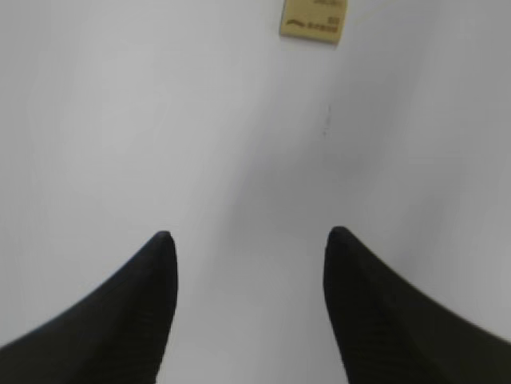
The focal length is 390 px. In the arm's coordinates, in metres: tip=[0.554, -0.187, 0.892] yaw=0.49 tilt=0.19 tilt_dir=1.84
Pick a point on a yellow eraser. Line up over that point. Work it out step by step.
Yellow eraser: pixel (309, 19)
Where the gripper would land: (241, 175)
Error right in the image ≈ 0.036 m
Error up in the image ≈ 0.085 m
Image right, in the arm's axes = (cos(yaw), sin(yaw)) = (cos(0.49), sin(0.49)) = (0.882, 0.471)
Image up, in the arm's axes = (-sin(yaw), cos(yaw)) = (-0.471, 0.882)
Move = error right · image right + error up · image up = 0.036 · (0.882, 0.471) + 0.085 · (-0.471, 0.882) = (-0.008, 0.092) m
New position = tip + move = (0.554, -0.187) + (-0.008, 0.092) = (0.546, -0.095) m
Length of the move = √((-0.008)² + 0.092²) = 0.092 m
Lined up before moving (within 0.02 m)? 0.092 ≥ 0.02, so no
